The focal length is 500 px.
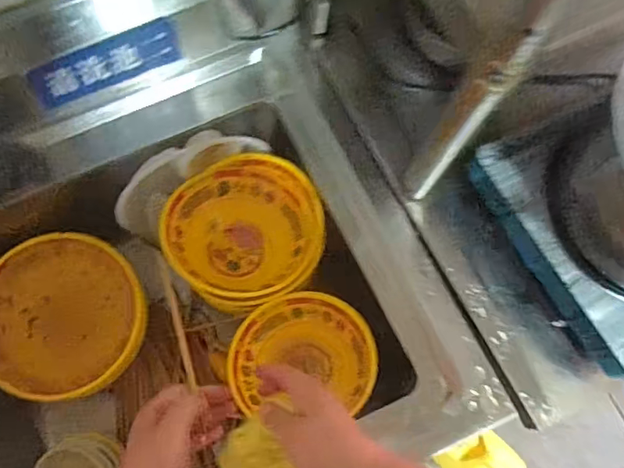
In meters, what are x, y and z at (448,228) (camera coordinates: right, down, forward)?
(0.160, -0.004, 0.623)

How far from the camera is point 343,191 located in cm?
63.5

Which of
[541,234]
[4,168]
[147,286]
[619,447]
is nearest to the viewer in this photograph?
[541,234]

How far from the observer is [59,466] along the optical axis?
58.8 centimetres

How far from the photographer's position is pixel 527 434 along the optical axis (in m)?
1.224

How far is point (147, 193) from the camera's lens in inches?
29.65

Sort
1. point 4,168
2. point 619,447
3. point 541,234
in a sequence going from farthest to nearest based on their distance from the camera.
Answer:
point 619,447 → point 4,168 → point 541,234

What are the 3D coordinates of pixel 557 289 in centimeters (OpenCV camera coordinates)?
(25.6, 6.2, 55.3)

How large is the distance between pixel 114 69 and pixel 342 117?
286 millimetres

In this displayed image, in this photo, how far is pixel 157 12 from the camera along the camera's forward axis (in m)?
0.586

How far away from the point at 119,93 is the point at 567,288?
56.7 centimetres

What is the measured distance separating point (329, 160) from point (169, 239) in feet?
0.740

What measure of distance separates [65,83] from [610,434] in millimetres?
1411

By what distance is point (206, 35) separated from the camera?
625 millimetres

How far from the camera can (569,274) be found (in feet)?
1.750

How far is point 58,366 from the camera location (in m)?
0.636

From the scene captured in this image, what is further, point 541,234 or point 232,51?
point 232,51

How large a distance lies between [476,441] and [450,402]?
0.568 metres

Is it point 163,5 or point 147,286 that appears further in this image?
point 147,286

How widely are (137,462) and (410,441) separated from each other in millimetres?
294

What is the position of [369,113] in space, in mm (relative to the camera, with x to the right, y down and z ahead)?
(68, -150, 666)

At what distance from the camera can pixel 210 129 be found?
686 mm

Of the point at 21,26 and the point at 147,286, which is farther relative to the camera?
the point at 147,286
